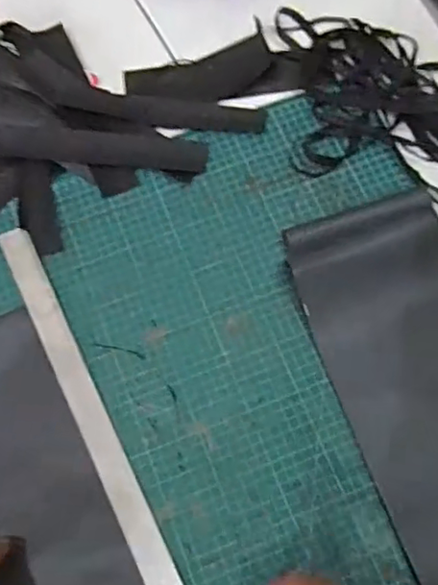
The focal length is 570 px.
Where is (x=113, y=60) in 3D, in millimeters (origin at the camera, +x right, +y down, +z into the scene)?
(-122, -266, 682)

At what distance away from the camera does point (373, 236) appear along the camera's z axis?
56.3cm

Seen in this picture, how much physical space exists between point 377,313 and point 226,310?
147 mm

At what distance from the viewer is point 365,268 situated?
1.845ft

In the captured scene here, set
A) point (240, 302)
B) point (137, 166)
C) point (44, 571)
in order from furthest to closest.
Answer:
1. point (137, 166)
2. point (240, 302)
3. point (44, 571)

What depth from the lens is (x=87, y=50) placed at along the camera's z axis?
0.683m

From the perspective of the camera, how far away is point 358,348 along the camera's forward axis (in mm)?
558

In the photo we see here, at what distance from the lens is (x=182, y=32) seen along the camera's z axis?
0.696 metres

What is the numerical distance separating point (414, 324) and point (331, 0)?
42.3 centimetres

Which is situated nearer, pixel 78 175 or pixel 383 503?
pixel 383 503

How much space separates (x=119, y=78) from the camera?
67.5 cm

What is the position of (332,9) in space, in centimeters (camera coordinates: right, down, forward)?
(13.7, -33.7, 71.1)

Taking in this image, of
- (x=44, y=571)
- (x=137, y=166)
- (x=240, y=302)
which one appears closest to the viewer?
(x=44, y=571)

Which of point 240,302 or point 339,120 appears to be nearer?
point 240,302

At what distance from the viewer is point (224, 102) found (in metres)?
0.657

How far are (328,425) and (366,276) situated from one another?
151 mm

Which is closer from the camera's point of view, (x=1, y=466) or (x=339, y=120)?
(x=1, y=466)

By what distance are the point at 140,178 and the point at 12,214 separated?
0.142 metres

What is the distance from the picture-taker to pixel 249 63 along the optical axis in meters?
0.675

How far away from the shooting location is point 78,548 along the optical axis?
0.485 metres

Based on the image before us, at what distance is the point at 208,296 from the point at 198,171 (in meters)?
0.145

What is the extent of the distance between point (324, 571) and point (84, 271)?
0.364m

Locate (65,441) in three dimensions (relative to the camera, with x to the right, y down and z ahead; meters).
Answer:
(-0.140, 0.138, 0.516)
